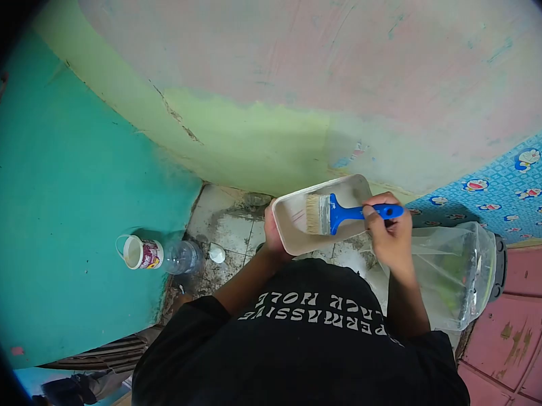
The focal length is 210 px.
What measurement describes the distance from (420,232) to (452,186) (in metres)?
0.268

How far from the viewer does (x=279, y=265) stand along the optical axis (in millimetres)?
426

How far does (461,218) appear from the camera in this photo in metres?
0.755

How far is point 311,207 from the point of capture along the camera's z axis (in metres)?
0.398

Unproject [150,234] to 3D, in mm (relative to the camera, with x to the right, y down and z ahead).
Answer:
(-851, 210, 1282)

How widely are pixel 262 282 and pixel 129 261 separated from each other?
0.974 meters

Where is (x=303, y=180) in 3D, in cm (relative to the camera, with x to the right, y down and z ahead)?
(16.3, -11.5, 103.2)

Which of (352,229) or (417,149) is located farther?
(417,149)

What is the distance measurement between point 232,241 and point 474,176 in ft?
4.881

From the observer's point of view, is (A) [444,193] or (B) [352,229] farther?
(A) [444,193]

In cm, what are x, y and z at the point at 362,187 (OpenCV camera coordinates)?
(17.6, -3.2, 37.5)

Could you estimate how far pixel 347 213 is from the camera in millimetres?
341

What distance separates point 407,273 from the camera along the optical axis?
267 mm

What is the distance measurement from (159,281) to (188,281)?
0.790ft

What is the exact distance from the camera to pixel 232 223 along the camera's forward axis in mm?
1547

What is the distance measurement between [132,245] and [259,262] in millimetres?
1043

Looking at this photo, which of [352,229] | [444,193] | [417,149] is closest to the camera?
[352,229]

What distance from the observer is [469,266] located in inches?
16.53

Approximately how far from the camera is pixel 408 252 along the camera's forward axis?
0.264 metres

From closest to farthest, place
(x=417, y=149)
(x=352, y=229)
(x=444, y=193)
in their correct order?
(x=352, y=229)
(x=417, y=149)
(x=444, y=193)

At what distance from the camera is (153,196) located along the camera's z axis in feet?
3.578

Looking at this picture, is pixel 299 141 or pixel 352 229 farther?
pixel 299 141

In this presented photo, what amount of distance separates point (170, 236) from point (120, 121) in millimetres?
894
